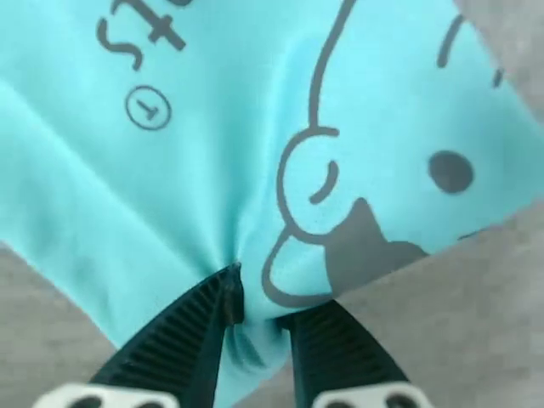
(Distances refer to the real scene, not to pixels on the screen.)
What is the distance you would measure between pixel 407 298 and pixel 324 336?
0.274 ft

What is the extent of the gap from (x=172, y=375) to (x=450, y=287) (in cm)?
12.6

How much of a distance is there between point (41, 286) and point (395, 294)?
0.479 feet

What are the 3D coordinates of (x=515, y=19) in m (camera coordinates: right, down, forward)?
(0.073, -0.057, 0.118)

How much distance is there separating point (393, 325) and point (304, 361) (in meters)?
0.097

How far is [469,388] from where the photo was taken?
0.629 ft

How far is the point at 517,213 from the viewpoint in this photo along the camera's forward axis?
5.88 inches

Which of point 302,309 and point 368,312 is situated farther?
point 368,312

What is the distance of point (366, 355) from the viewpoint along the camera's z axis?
87mm

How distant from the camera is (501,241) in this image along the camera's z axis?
0.155m

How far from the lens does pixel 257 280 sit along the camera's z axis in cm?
12.0

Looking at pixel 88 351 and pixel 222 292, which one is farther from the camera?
pixel 88 351

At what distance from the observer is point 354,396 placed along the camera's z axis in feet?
0.244

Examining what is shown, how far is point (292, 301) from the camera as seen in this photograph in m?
0.113

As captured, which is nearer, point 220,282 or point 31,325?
point 220,282

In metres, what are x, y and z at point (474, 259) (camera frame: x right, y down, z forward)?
(0.080, 0.023, 0.158)

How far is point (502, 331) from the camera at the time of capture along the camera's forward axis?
17.6 centimetres
